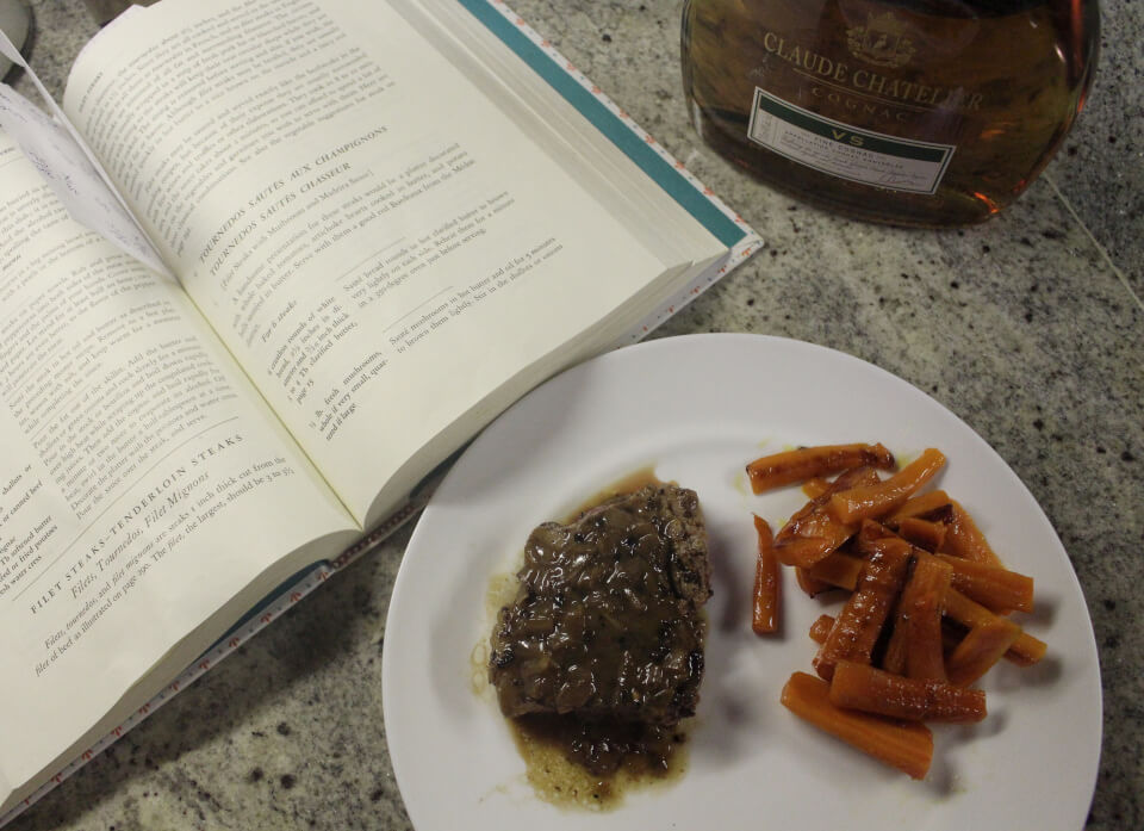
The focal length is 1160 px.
direct distance the bottle label @ (x=847, y=147)–the steak @ (x=608, y=614) (cm)	20.4
the steak aperture needed (cm)	7.6
the bottle label length (cm)	7.8
the cooked carrot piece @ (x=903, y=695) real width (cm)	1.4
the cooked carrot piece @ (x=903, y=695) tip-to-tip length (cm)	5.4
camera depth of the steak (cm)	41.1
